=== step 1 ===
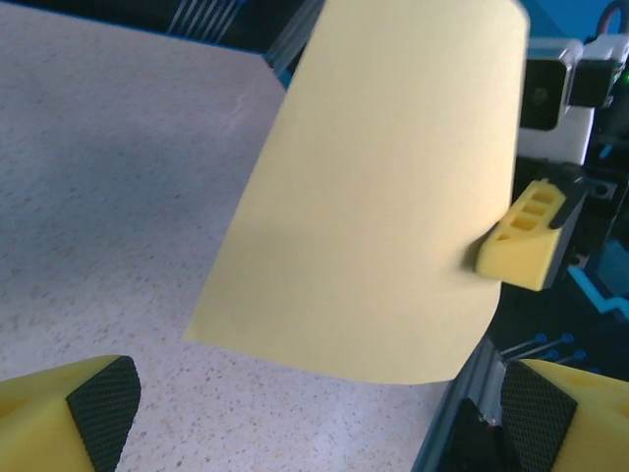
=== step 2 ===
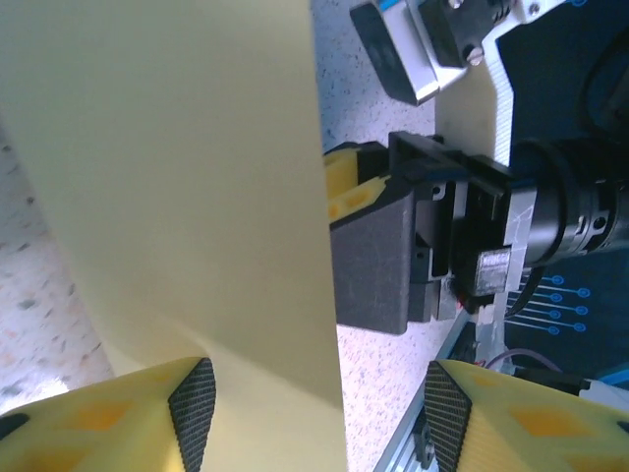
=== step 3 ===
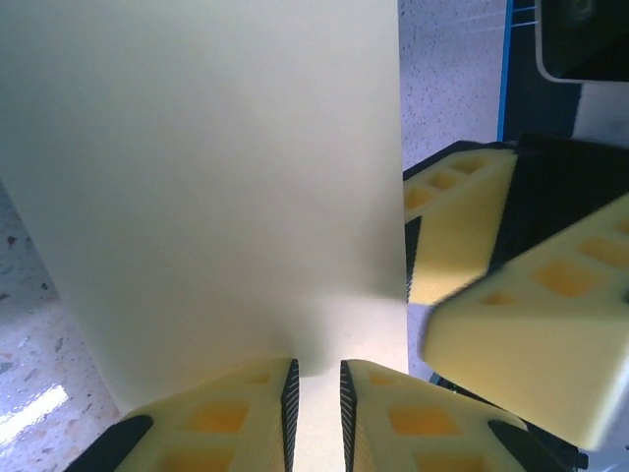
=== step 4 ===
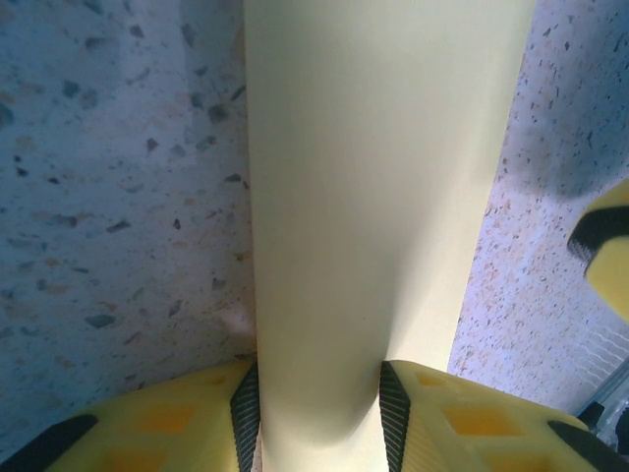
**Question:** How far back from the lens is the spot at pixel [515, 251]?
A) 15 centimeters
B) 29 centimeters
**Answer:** A

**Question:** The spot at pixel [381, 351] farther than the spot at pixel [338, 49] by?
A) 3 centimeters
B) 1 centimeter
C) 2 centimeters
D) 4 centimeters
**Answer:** D

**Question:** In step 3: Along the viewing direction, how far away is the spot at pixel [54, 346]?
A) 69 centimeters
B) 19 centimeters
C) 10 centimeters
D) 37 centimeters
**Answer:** C

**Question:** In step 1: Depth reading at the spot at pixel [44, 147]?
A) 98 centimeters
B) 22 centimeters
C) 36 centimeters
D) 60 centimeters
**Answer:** C

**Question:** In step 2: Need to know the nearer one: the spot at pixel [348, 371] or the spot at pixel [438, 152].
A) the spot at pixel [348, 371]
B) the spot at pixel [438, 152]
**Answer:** B

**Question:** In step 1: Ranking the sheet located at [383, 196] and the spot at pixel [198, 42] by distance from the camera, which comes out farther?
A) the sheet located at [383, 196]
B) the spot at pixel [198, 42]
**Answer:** B

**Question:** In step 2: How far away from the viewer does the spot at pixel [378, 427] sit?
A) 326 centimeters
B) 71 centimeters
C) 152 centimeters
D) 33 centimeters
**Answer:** D

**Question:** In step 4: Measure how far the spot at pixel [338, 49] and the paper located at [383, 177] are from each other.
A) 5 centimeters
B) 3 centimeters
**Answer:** B

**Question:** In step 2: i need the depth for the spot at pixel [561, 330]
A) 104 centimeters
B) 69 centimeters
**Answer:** B

